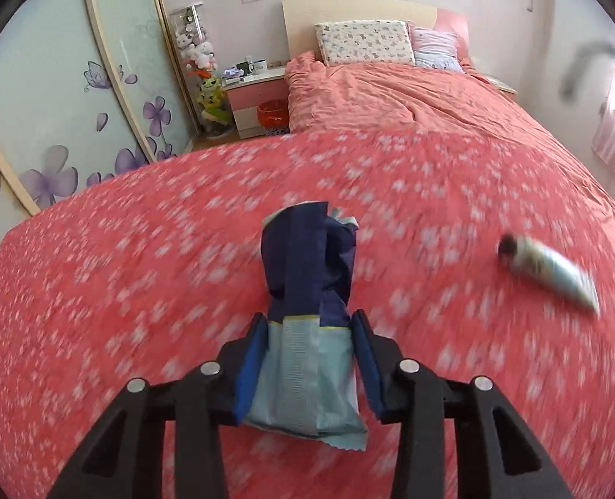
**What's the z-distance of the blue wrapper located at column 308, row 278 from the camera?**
approximately 11.4 cm

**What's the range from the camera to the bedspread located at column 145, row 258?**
approximately 16.9 cm

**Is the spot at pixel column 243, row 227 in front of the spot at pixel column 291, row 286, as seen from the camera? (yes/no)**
no

